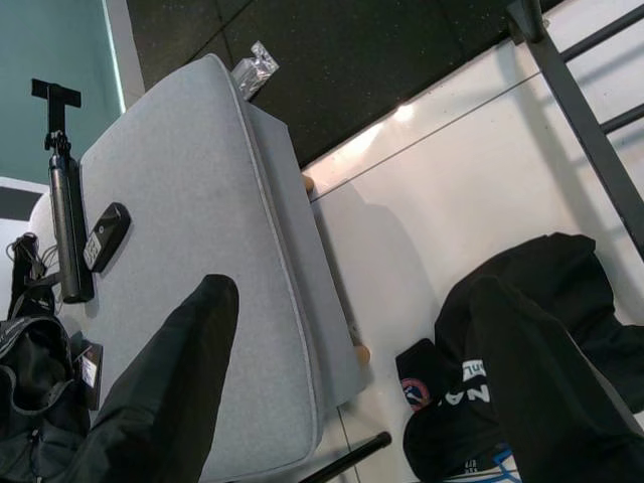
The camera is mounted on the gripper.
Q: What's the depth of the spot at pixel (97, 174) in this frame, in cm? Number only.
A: 55.2
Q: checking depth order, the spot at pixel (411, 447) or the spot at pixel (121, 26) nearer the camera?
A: spot at pixel (411, 447)
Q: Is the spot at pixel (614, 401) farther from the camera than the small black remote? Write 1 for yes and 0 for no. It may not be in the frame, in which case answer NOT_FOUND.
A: 0
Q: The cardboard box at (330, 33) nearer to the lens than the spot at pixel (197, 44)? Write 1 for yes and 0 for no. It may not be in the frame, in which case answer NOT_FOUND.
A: NOT_FOUND
